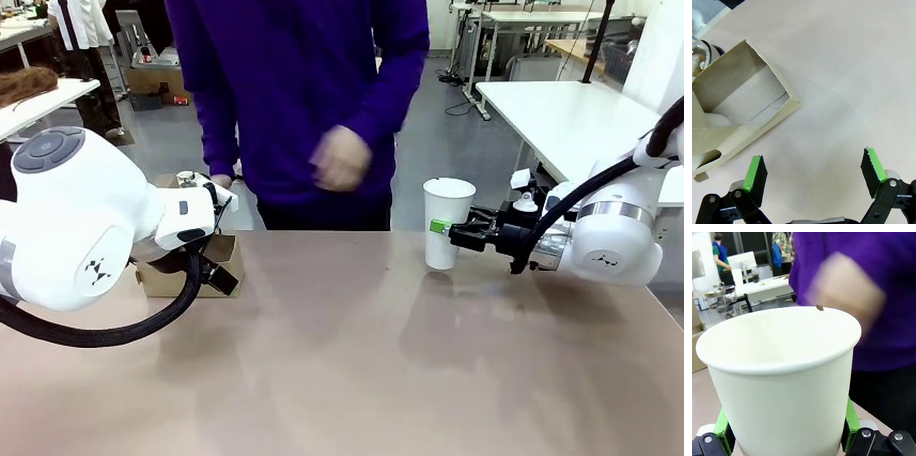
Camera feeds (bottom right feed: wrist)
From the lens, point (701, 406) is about 1.2 feet away.
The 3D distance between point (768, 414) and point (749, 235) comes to 21.8 feet.
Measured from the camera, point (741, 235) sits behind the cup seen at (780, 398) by 17.9 feet.
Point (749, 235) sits 18.5 feet from the camera.
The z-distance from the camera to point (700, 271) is 17.6 feet.
